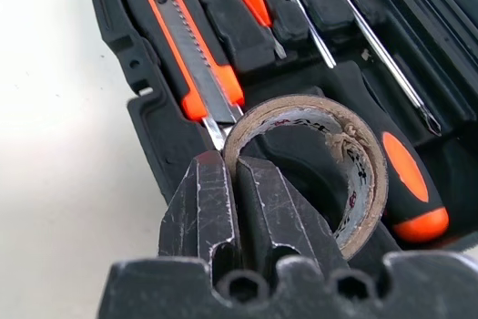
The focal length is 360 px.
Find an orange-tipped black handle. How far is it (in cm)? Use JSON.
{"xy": [391, 148], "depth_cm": 14.7}
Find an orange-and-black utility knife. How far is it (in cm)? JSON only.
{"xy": [182, 47], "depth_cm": 17.7}
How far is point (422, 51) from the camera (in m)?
0.167
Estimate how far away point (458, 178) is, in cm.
15.1
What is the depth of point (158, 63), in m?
0.172
